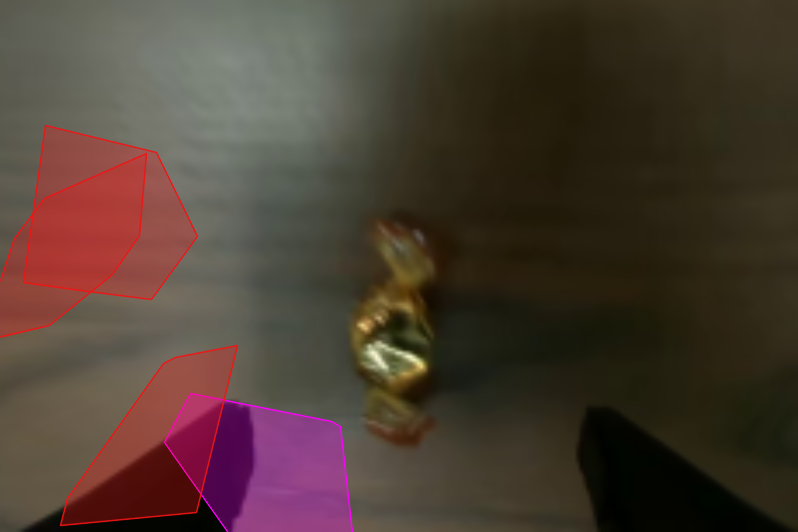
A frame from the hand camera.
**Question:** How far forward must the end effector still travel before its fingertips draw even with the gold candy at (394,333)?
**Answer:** approx. 2.9 cm

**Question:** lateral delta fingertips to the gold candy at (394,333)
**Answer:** left by 0.8 cm

